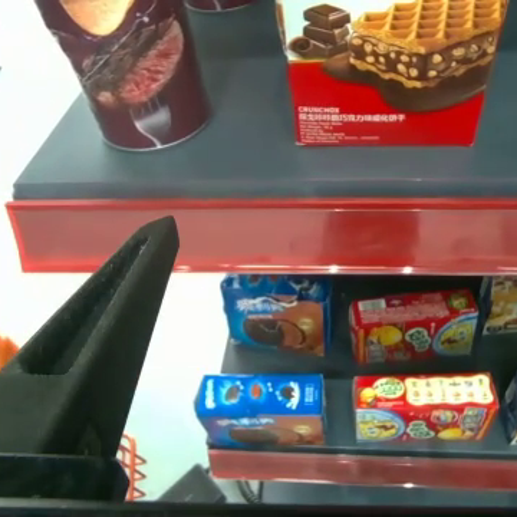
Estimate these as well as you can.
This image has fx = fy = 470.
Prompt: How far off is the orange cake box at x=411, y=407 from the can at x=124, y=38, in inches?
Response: 16.6 in

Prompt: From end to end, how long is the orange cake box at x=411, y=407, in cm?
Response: 14.9 cm end to end.

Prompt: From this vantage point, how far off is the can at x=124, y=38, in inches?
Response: That's 8.6 in.

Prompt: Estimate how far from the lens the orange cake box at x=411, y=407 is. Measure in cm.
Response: It's 49.5 cm away.

